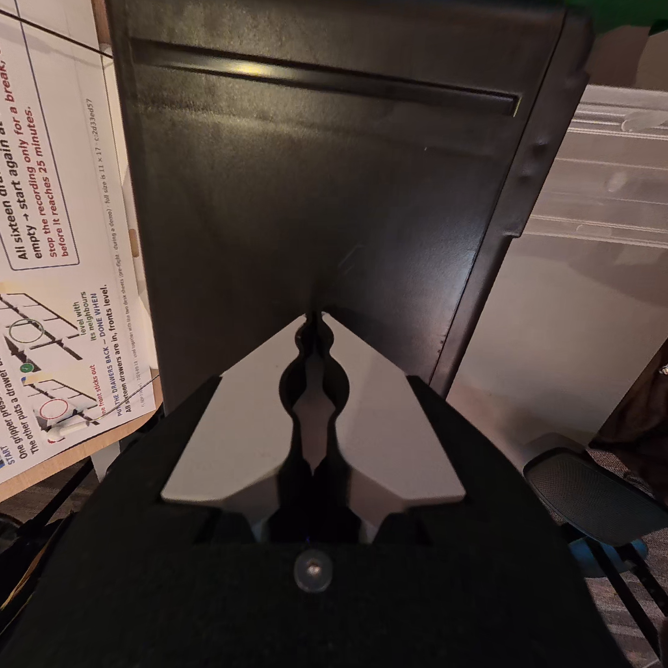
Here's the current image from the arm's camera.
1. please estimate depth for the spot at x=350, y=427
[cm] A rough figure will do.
About 8 cm from the camera.
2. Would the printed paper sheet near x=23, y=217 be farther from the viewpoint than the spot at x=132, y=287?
Nope.
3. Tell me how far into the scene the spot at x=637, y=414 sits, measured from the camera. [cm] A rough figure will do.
Roughly 45 cm from the viewpoint.
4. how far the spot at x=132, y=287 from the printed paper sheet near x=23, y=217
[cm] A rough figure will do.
About 7 cm, straight-line.
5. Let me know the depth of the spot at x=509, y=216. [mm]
130 mm from the camera.
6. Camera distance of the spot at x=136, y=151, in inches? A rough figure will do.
Depth: 5 in.
